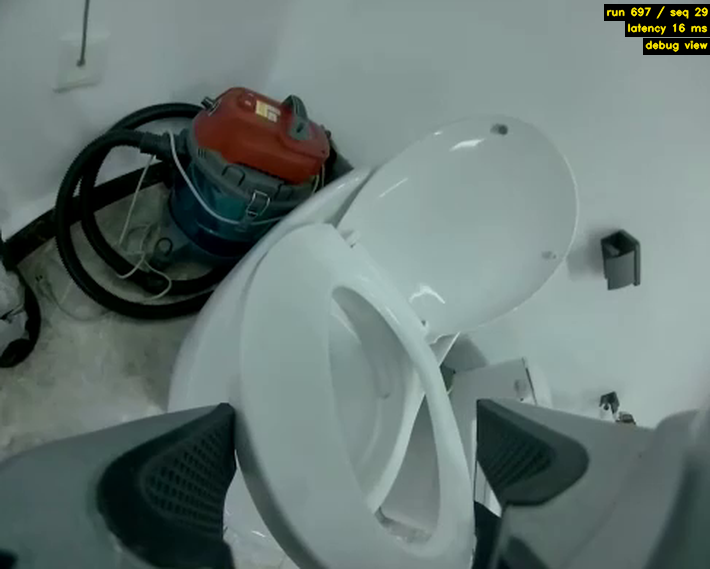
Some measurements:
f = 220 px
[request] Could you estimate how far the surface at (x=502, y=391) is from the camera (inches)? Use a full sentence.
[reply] In camera coordinates, the surface at (x=502, y=391) has a depth of 25.2 inches.
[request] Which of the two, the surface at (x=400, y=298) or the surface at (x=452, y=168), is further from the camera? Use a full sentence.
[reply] Of the surface at (x=400, y=298) and the surface at (x=452, y=168), the one with the larger depth is the surface at (x=400, y=298).
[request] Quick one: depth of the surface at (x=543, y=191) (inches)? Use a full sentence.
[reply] Looking through the camera, the surface at (x=543, y=191) is about 11.9 inches away.
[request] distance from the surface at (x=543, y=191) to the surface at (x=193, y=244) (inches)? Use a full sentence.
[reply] The surface at (x=543, y=191) and the surface at (x=193, y=244) are 30.6 inches apart.
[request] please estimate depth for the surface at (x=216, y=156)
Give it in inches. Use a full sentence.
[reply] The image puts the surface at (x=216, y=156) at a depth of 13.9 inches.
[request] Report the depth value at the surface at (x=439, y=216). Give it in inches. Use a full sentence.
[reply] The camera is separated from the surface at (x=439, y=216) by 14.2 inches.
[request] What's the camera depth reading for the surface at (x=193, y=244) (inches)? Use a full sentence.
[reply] The surface at (x=193, y=244) has a depth from the camera of 19.8 inches.
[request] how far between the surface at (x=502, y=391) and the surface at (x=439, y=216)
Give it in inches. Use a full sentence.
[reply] In the real scene, the surface at (x=502, y=391) and the surface at (x=439, y=216) are separated by 26.9 inches, point to point.
